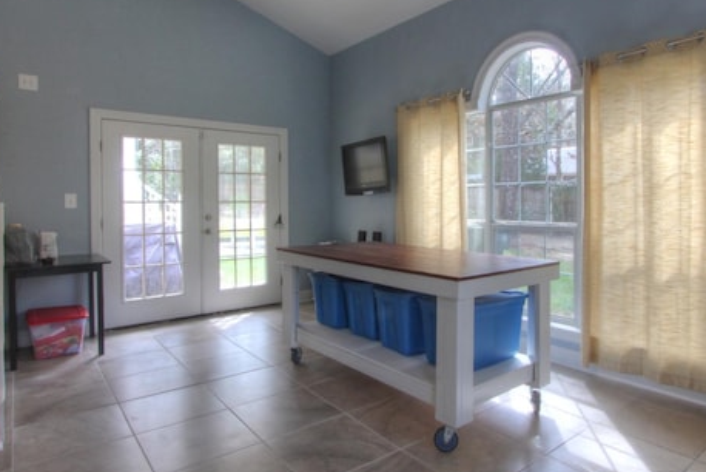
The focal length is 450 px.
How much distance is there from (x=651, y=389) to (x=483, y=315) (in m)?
1.34

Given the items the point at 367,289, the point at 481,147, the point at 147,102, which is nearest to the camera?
the point at 367,289

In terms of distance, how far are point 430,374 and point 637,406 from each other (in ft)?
4.18

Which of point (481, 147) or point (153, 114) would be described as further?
point (153, 114)

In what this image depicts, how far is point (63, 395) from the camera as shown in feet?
9.99

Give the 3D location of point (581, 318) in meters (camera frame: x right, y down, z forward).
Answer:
(1.59, 0.57, 2.98)

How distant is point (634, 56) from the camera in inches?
101

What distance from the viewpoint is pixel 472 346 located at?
83.2 inches

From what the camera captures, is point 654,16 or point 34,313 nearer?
point 654,16

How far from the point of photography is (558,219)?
127 inches

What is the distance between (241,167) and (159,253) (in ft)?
4.01

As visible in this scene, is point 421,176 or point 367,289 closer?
point 367,289

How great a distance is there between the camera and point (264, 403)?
279 cm

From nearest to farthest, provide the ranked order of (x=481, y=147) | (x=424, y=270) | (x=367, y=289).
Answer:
(x=424, y=270) < (x=367, y=289) < (x=481, y=147)

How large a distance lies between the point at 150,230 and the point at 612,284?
412 centimetres

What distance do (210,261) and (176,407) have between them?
2.32m

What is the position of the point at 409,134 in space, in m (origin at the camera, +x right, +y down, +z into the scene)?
(0.57, -1.01, 4.34)

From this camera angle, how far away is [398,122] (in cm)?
450

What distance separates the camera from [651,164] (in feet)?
8.31

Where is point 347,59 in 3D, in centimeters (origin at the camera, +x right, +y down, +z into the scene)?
(-5, -214, 529)

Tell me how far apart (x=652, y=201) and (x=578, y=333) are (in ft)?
3.51

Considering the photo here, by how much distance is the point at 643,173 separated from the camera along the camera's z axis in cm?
257

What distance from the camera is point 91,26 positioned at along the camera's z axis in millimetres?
4221
